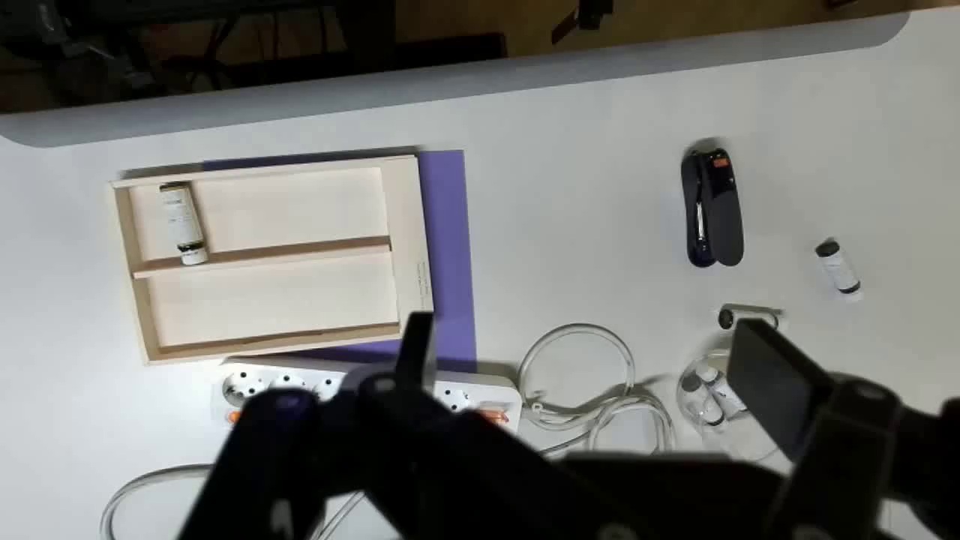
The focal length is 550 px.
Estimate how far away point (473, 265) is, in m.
0.602
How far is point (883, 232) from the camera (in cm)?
68.5
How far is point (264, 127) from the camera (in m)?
0.546
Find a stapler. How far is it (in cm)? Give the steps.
Location: (711, 201)
Endpoints: (708, 152), (716, 261)
Span in the image = sqrt((716 - 708)^2 + (261 - 152)^2) = 109 px
Actual span: about 11.6 cm
Distance from the camera = focal length * actual span / span in the image = 550 * 11.6 / 109 = 58.5 cm
